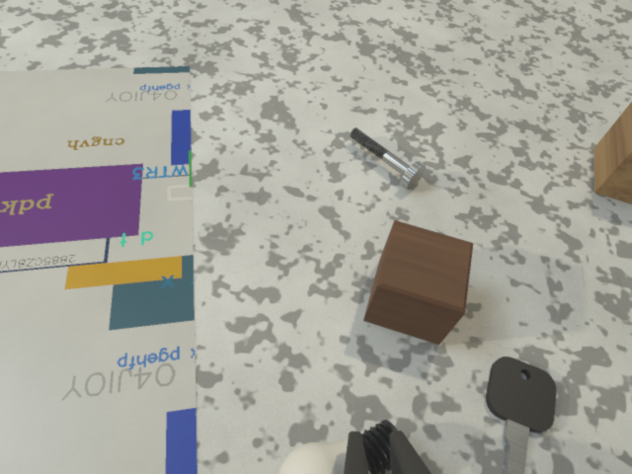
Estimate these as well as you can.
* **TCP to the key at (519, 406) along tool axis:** 3 centimetres
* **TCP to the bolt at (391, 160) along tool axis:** 9 centimetres
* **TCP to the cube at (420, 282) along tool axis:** 3 centimetres
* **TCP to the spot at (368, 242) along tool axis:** 7 centimetres
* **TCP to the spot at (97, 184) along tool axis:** 8 centimetres
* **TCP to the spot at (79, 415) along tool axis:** 2 centimetres
